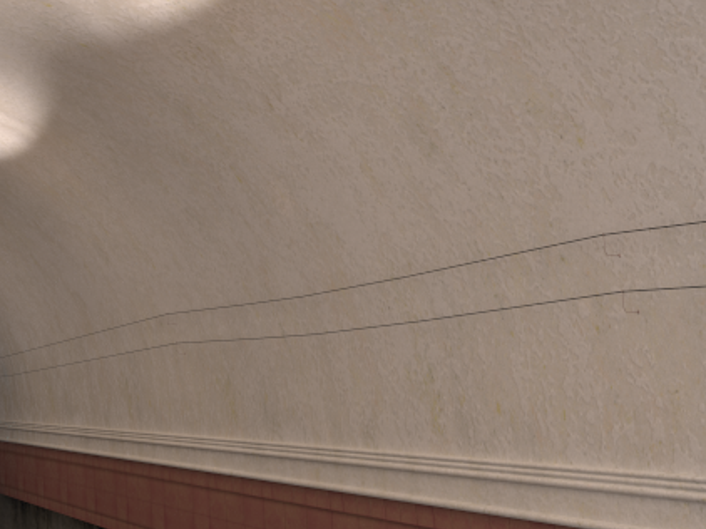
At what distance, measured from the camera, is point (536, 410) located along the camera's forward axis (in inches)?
266

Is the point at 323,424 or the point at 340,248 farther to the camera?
the point at 323,424

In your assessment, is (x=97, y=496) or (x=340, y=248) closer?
(x=340, y=248)

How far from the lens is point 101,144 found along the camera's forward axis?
1019 cm

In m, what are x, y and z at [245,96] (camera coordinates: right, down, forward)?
(-0.58, -0.90, 7.90)

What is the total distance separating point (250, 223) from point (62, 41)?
1.59 metres

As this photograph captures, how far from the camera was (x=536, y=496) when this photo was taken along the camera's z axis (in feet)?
22.3

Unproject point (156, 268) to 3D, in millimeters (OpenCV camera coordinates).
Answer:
(-1493, 29, 11237)

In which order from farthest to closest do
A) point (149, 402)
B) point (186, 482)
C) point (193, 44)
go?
1. point (149, 402)
2. point (186, 482)
3. point (193, 44)

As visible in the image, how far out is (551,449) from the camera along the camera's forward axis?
6679mm

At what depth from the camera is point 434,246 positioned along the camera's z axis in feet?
23.7

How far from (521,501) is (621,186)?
188 cm

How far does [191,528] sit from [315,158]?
4.77 meters

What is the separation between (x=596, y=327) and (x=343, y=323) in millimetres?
2559

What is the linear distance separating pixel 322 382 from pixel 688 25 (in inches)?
180

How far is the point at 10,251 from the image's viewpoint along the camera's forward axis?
14839 mm

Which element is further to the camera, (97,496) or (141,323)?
(97,496)

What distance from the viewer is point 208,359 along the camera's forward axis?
35.8 feet

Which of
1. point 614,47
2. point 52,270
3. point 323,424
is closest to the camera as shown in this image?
point 614,47

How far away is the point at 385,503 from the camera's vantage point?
8333 mm

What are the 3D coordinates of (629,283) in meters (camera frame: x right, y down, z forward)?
(1.09, 0.07, 5.88)

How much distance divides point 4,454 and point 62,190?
8.05 metres

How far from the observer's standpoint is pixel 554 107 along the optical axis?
5.79 m
